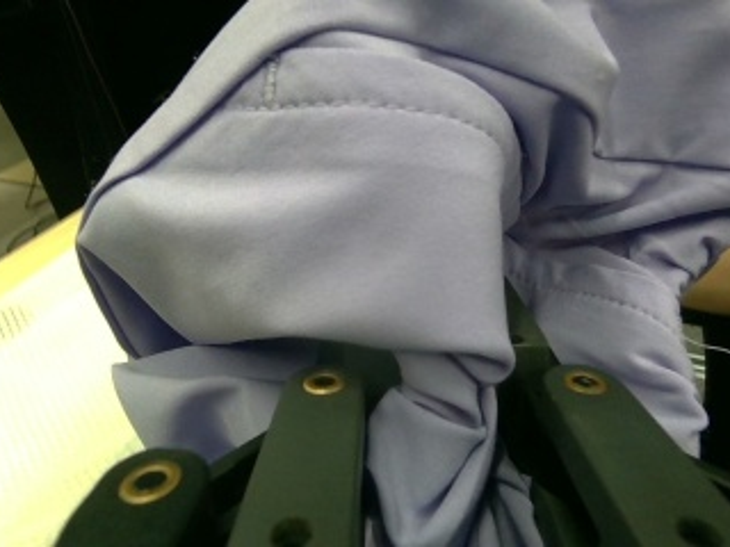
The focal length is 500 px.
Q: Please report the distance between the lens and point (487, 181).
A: Approximately 7.2 cm.
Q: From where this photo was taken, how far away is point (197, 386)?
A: Approximately 8.6 cm.
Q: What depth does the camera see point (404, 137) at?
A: Approximately 7.0 cm.
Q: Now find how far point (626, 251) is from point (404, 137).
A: Approximately 7.0 cm.
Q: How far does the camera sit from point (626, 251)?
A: Approximately 11.2 cm.
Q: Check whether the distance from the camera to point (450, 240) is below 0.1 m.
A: Yep.
